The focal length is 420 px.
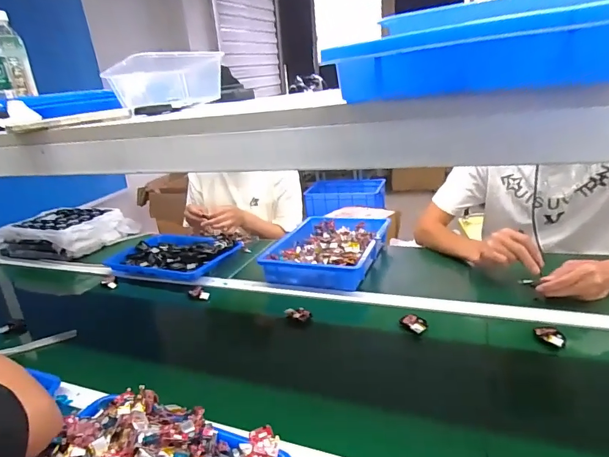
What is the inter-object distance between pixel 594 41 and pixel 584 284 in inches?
25.01

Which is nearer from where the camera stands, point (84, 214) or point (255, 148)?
point (255, 148)

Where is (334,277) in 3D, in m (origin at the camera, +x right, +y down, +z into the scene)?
(0.060, 0.110, 0.923)

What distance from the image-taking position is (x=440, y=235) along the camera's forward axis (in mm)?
1037

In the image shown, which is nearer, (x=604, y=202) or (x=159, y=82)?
(x=159, y=82)

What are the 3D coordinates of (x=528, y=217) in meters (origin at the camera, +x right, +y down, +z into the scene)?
(0.518, -0.021, 1.056)

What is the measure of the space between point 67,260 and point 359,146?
1070 millimetres

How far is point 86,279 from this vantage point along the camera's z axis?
1164mm

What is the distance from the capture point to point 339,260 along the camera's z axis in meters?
0.962

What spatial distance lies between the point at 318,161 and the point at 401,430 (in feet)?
1.235

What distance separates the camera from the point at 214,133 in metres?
0.428

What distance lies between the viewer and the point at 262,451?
481 mm

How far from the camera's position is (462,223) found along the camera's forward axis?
2440 mm

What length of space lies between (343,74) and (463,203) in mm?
842

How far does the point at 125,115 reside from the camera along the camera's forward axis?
53.4 cm

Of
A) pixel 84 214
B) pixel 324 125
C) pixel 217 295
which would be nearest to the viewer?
pixel 324 125

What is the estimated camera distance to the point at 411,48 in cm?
32.0

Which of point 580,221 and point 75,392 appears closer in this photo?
point 75,392

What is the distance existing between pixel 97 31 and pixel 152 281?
200.8cm

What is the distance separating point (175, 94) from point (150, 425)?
0.486 meters

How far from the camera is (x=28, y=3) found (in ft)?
5.563

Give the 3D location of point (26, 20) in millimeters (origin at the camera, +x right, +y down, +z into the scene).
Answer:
(-1134, -840, 1706)

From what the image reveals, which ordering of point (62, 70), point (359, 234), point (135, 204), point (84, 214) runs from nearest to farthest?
1. point (359, 234)
2. point (84, 214)
3. point (62, 70)
4. point (135, 204)
